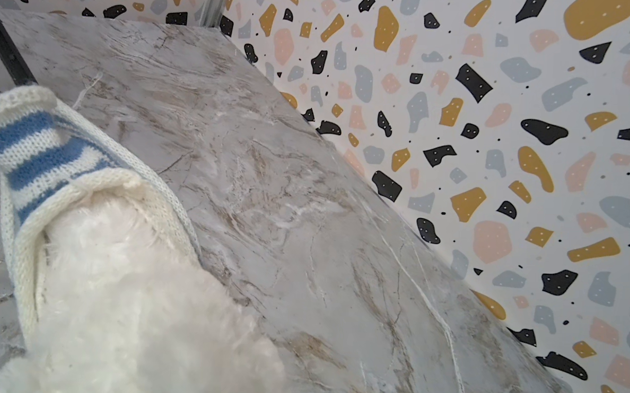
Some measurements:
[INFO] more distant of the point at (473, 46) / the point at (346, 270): the point at (473, 46)
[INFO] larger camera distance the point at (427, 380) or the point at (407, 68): the point at (407, 68)
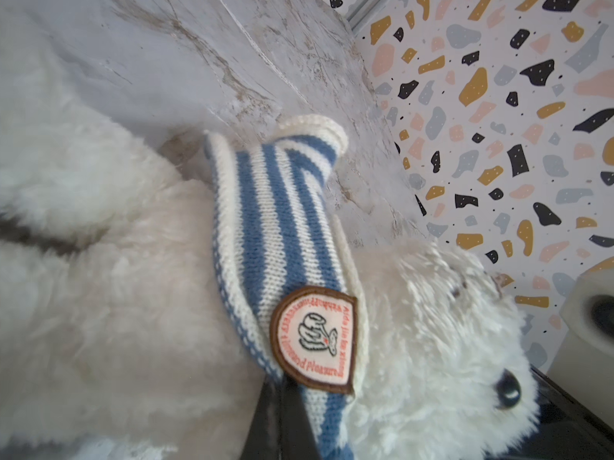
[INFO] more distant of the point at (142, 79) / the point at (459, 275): the point at (142, 79)
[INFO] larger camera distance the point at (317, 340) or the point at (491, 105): the point at (491, 105)
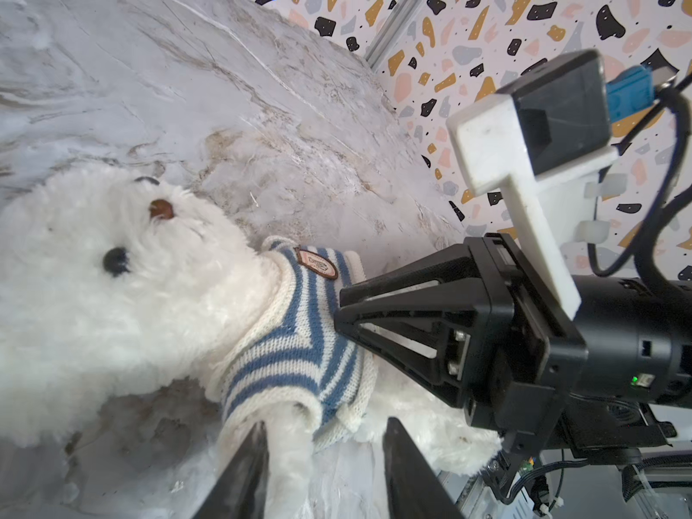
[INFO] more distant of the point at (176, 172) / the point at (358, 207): the point at (358, 207)
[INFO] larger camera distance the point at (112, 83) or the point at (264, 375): the point at (112, 83)
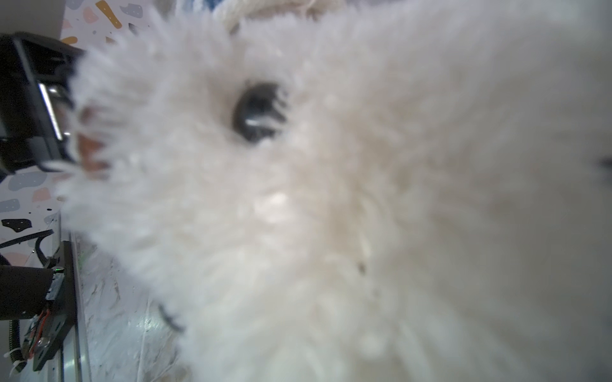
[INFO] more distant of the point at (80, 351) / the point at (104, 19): the point at (104, 19)
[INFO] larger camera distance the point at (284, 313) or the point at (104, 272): the point at (104, 272)
